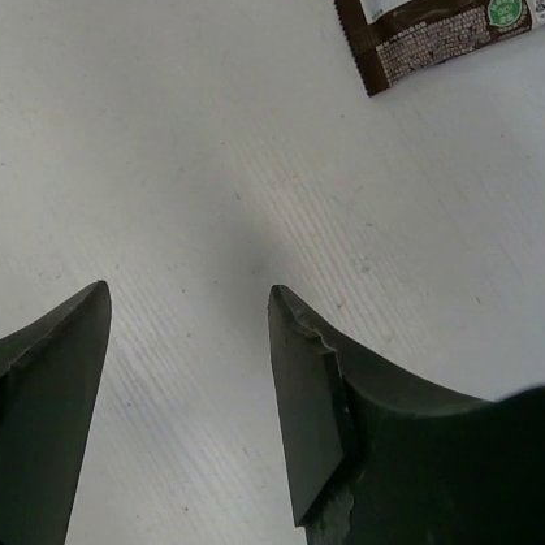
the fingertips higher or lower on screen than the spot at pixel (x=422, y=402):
higher
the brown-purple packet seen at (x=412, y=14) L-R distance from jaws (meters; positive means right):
+0.103
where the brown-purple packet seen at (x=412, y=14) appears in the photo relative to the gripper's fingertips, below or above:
above
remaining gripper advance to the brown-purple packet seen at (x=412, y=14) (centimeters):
15.7
